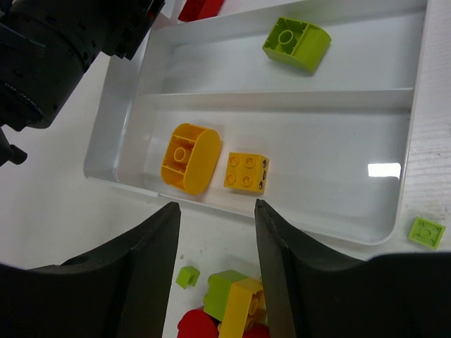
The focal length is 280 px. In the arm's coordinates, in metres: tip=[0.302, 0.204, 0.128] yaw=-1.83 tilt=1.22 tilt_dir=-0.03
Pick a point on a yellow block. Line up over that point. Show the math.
Yellow block: at (193, 151)
Spot straight below the gripper: (286, 222)
Gap right in the picture ≈ -0.060 m
Gap up in the picture ≈ 0.060 m
Picture right, in the arm's axes = (cos(yaw), sin(yaw)) = (cos(-1.83), sin(-1.83)) = (-0.256, -0.967)
Picture up, in the arm's axes = (-sin(yaw), cos(yaw)) = (0.967, -0.256)
Move = gap right × picture right + gap up × picture up = -0.060 × (-0.256, -0.967) + 0.060 × (0.967, -0.256) = (0.073, 0.043) m
Goal = tip + move = (0.302, 0.204) + (0.073, 0.043) = (0.375, 0.247) m
Length of the move = √(0.073² + 0.043²) = 0.085 m
Already lined up (within 0.02 m)? 0.085 ≥ 0.02, so no
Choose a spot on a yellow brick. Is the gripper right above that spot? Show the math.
Yellow brick: at (246, 172)
Spot straight below the gripper: (286, 222)
Gap right in the picture ≈ -0.023 m
Gap up in the picture ≈ 0.040 m
Picture right, in the arm's axes = (cos(yaw), sin(yaw)) = (cos(-1.83), sin(-1.83)) = (-0.256, -0.967)
Picture up, in the arm's axes = (-sin(yaw), cos(yaw)) = (0.967, -0.256)
Move = gap right × picture right + gap up × picture up = -0.023 × (-0.256, -0.967) + 0.040 × (0.967, -0.256) = (0.045, 0.012) m
Goal = tip + move = (0.302, 0.204) + (0.045, 0.012) = (0.347, 0.216) m
Length of the move = √(0.045² + 0.012²) = 0.047 m
Lined up (within 0.02 m)? 0.047 ≥ 0.02, so no
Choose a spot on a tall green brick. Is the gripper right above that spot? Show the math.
Tall green brick: at (220, 282)
Spot straight below the gripper: (286, 222)
Gap right in the picture ≈ -0.049 m
Gap up in the picture ≈ -0.047 m
Picture right, in the arm's axes = (cos(yaw), sin(yaw)) = (cos(-1.83), sin(-1.83)) = (-0.256, -0.967)
Picture up, in the arm's axes = (-sin(yaw), cos(yaw)) = (0.967, -0.256)
Move = gap right × picture right + gap up × picture up = -0.049 × (-0.256, -0.967) + (-0.047) × (0.967, -0.256) = (-0.033, 0.059) m
Goal = tip + move = (0.302, 0.204) + (-0.033, 0.059) = (0.269, 0.263) m
Length of the move = √((-0.033)² + 0.059²) = 0.068 m
Lined up (within 0.02 m)? 0.068 ≥ 0.02, so no
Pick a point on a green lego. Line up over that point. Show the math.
Green lego: at (298, 44)
Spot straight below the gripper: (286, 222)
Gap right in the picture ≈ 0.034 m
Gap up in the picture ≈ 0.140 m
Picture right, in the arm's axes = (cos(yaw), sin(yaw)) = (cos(-1.83), sin(-1.83)) = (-0.256, -0.967)
Picture up, in the arm's axes = (-sin(yaw), cos(yaw)) = (0.967, -0.256)
Move = gap right × picture right + gap up × picture up = 0.034 × (-0.256, -0.967) + 0.140 × (0.967, -0.256) = (0.127, -0.069) m
Goal = tip + move = (0.302, 0.204) + (0.127, -0.069) = (0.429, 0.135) m
Length of the move = √(0.127² + (-0.069)²) = 0.145 m
Already lined up (within 0.02 m)? 0.145 ≥ 0.02, so no
